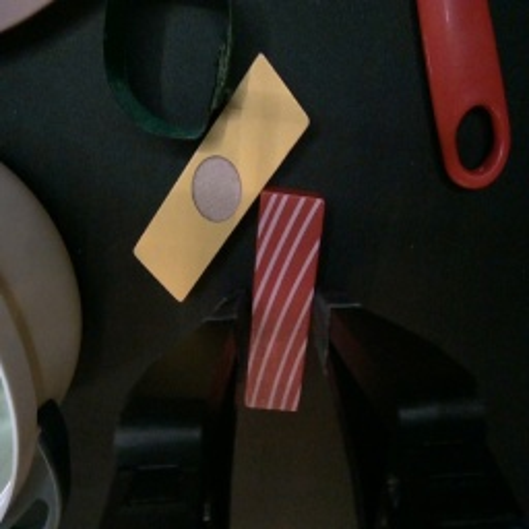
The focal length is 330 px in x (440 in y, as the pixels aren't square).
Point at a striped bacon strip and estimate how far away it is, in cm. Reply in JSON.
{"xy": [290, 232], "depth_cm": 12.6}
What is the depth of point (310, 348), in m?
0.150
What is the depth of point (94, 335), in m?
0.152
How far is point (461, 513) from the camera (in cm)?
6.2
